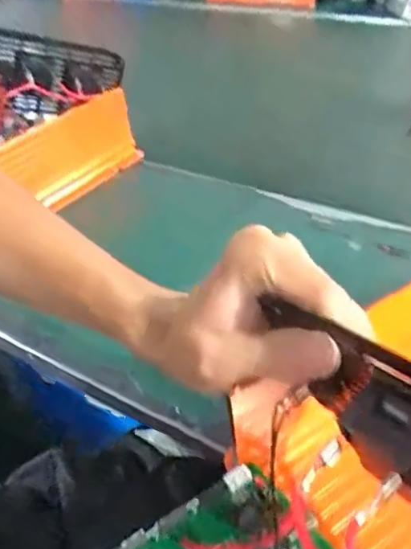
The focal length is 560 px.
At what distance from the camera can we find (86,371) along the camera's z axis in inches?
15.17

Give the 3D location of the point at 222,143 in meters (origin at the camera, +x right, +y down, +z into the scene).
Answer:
(0.053, -0.360, 1.653)

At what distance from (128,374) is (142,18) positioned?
1508mm

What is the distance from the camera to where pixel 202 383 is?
23.8 centimetres

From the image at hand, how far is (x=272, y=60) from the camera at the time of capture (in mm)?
1500

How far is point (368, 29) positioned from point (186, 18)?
1.727ft

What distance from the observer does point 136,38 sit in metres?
1.718

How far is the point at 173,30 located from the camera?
165.6cm

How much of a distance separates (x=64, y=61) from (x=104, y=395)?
1.571 ft

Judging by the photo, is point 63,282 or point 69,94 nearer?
point 63,282

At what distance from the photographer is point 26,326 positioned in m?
0.428

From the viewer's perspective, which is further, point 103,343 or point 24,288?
point 103,343

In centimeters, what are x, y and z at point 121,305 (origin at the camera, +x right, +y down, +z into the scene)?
(-4.3, 1.7, 29.6)

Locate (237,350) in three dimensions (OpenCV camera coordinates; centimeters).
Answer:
(1.3, 3.1, 22.3)

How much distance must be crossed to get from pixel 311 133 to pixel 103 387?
127.2cm

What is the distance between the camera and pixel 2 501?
0.456 m

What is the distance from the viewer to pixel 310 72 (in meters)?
1.466

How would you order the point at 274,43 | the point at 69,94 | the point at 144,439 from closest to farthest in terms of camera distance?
the point at 144,439, the point at 69,94, the point at 274,43

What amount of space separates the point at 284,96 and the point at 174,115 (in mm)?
376

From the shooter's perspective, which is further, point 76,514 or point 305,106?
point 305,106

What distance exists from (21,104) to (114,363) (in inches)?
17.25

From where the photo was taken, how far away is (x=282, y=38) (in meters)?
1.453

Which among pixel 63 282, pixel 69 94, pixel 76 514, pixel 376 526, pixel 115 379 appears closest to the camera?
pixel 376 526
